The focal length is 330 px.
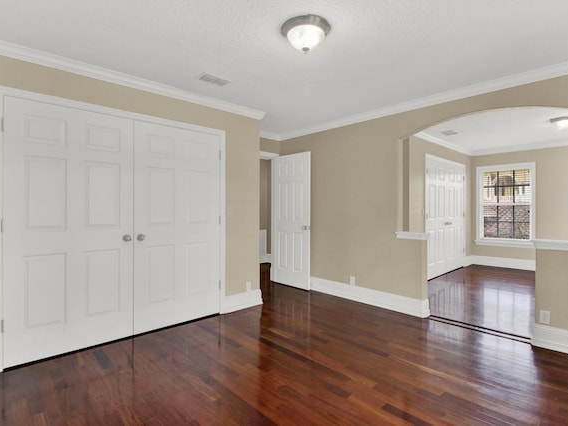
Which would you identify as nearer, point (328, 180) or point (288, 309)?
point (288, 309)

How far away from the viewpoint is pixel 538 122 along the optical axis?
15.5 feet

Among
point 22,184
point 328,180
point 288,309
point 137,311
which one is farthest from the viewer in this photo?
point 328,180

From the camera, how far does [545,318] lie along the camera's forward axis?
2.94 meters

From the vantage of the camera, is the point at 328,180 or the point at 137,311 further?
the point at 328,180

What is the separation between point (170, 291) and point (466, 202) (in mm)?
6251

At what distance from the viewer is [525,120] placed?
4.59 m

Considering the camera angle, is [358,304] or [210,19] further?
[358,304]

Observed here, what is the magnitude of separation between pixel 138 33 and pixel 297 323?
3.02m

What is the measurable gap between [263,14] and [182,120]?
69.9 inches

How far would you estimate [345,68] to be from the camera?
2.96 meters

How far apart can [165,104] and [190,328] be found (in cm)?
237

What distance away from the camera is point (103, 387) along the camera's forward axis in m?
2.37

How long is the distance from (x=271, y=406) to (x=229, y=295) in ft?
6.57

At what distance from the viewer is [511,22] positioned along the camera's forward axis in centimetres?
221

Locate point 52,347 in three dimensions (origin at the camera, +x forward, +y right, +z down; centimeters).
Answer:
(283, -194, 113)

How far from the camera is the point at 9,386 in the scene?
2394 mm

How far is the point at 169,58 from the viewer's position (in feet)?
9.29

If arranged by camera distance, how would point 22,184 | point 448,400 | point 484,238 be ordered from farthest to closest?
point 484,238, point 22,184, point 448,400

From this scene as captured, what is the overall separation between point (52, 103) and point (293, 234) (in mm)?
3365

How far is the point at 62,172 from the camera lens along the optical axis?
113 inches

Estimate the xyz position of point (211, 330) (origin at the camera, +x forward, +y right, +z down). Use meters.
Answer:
(3.41, -0.74, 1.21)

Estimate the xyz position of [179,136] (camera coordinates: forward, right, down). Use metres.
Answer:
(3.60, -1.13, -0.83)
